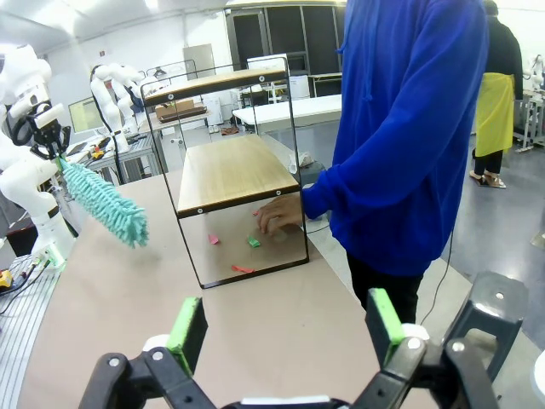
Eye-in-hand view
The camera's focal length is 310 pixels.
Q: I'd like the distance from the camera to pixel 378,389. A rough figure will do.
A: about 8 centimetres
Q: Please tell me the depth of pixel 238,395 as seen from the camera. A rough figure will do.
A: about 35 centimetres
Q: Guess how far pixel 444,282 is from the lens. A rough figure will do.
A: about 151 centimetres
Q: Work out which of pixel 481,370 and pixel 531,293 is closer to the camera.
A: pixel 481,370
